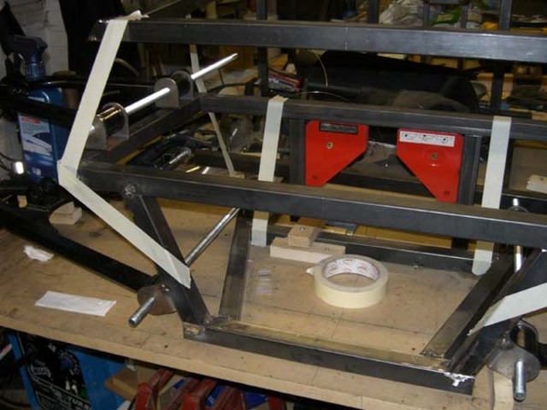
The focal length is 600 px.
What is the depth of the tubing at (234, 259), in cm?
85.7
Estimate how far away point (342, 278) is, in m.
0.812
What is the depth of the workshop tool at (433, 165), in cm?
93.8
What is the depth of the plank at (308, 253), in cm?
90.7
